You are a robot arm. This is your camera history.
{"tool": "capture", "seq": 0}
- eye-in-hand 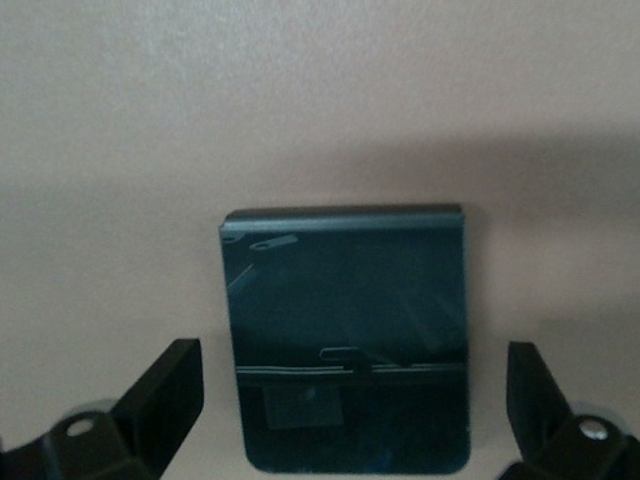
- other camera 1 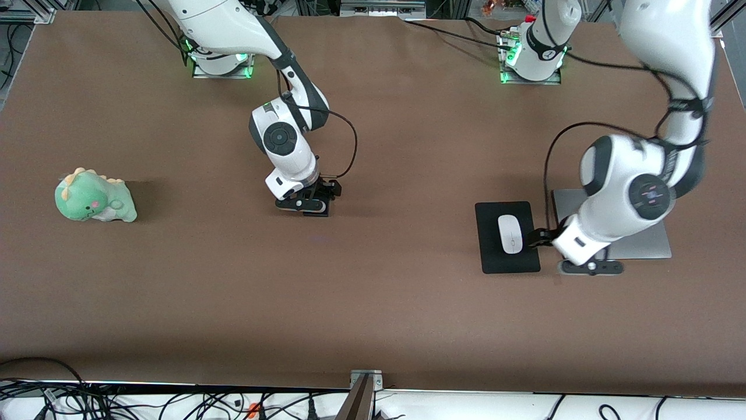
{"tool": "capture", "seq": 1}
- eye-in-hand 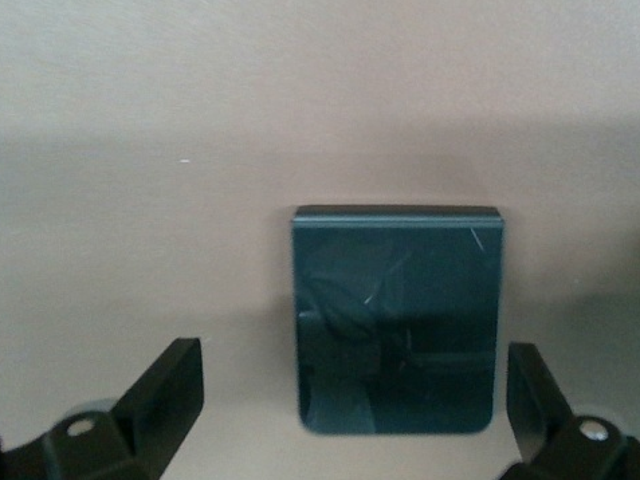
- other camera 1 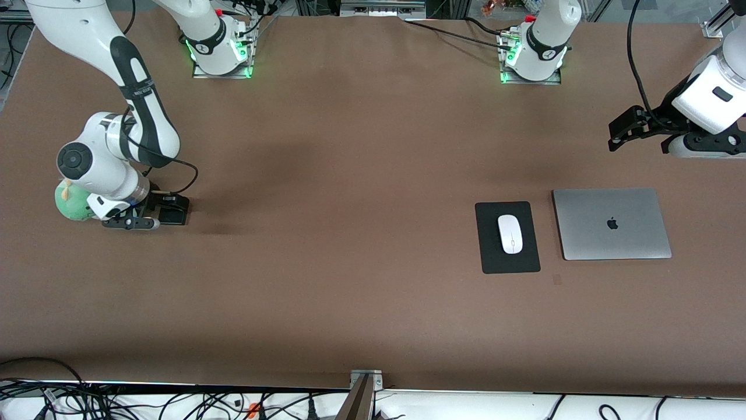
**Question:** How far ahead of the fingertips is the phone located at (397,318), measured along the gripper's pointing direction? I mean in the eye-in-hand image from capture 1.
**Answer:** I'd say 1.4cm.

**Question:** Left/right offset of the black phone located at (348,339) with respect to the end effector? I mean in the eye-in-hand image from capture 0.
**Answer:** I'd say 0.3cm to the left.

